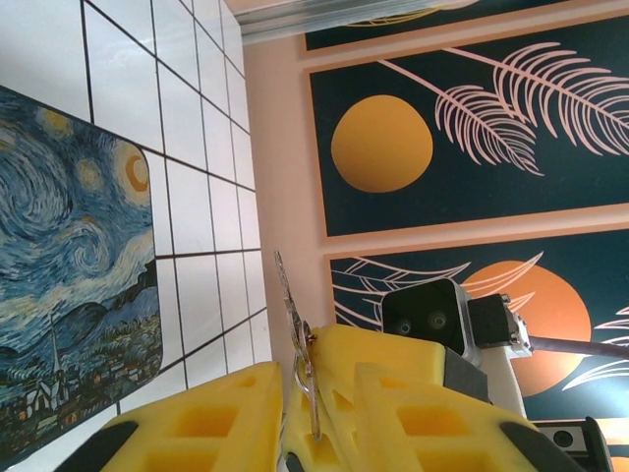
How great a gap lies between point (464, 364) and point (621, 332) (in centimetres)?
69.6

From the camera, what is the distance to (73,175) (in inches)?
6.42

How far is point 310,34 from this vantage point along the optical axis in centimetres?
72.4

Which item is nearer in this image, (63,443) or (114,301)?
(114,301)

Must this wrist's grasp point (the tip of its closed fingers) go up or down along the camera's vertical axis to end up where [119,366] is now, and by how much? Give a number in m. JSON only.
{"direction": "down", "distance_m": 0.025}

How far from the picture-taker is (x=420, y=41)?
692 millimetres

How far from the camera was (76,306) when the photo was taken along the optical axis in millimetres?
157

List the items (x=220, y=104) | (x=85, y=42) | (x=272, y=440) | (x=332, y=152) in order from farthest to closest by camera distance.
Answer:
(x=332, y=152), (x=220, y=104), (x=85, y=42), (x=272, y=440)

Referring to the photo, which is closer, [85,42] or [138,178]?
[138,178]

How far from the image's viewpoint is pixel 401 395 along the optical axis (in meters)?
0.073

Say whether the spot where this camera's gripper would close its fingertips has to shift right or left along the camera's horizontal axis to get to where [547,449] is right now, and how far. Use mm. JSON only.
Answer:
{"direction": "right", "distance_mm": 33}

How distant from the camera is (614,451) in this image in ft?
2.095

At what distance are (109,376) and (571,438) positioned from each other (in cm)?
18.6

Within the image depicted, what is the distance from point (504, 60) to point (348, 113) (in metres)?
0.282

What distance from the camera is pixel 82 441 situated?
24.6 centimetres

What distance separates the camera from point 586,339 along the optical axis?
64.1cm

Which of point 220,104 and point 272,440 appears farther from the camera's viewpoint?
point 220,104

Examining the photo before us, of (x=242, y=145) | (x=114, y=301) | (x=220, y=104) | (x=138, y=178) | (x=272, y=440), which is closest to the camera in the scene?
(x=272, y=440)

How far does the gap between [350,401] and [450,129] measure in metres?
0.667

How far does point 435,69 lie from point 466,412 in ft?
2.390

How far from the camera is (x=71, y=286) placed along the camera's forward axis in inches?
6.15

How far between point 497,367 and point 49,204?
203mm

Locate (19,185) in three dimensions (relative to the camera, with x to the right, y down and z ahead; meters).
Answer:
(-0.105, -0.019, 0.137)

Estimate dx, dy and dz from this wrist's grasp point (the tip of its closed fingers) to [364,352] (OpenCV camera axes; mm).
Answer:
(13, -2, 14)

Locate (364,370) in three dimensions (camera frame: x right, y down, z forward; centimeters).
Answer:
(1.1, 2.9, 8.5)

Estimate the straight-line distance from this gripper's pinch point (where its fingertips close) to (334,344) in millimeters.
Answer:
16

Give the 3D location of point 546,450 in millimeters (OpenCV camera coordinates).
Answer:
(35, 31, 57)
